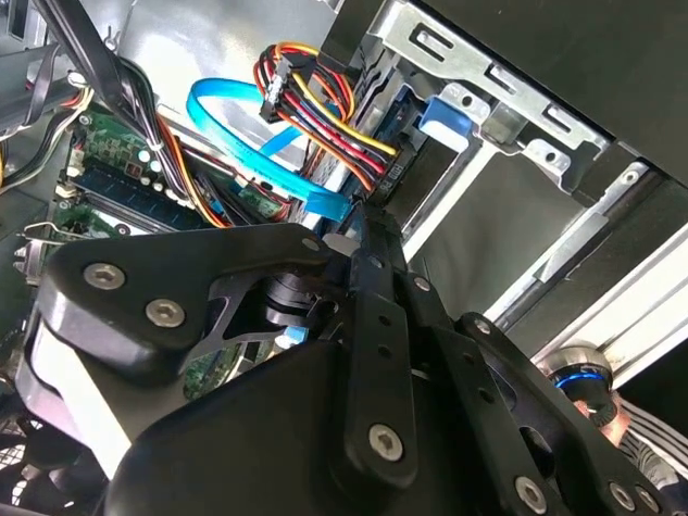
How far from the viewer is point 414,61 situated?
121mm

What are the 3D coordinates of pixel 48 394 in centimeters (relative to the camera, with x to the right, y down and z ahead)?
(-5.2, 2.4, 7.4)

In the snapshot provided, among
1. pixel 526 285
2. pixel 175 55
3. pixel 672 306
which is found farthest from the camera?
pixel 672 306

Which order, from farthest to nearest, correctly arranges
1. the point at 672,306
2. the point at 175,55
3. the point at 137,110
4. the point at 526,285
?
1. the point at 672,306
2. the point at 175,55
3. the point at 137,110
4. the point at 526,285

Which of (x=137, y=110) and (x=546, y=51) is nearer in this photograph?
(x=546, y=51)

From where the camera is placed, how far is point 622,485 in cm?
8.2

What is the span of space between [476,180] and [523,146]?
13.8 centimetres

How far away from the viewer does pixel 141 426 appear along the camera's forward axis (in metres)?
0.06

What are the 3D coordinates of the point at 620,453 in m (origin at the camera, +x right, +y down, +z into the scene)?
(0.058, 0.041, 0.091)

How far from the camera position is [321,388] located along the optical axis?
3.01 inches

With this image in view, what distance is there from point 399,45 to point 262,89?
2.23 inches

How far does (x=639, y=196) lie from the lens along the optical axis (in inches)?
5.47

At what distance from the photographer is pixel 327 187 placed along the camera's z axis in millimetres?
165

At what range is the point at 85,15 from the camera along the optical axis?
0.16 m

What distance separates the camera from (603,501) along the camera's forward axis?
76 millimetres

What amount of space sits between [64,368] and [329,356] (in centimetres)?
4.5

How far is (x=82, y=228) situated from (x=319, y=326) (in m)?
0.28

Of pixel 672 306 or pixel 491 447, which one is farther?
pixel 672 306

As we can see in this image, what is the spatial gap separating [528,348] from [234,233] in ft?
0.42

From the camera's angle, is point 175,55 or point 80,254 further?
point 175,55

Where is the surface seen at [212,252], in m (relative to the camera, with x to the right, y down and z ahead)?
(-0.028, -0.001, 0.091)

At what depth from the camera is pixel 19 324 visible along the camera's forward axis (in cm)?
38.1

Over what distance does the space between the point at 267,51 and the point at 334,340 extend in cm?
11.4
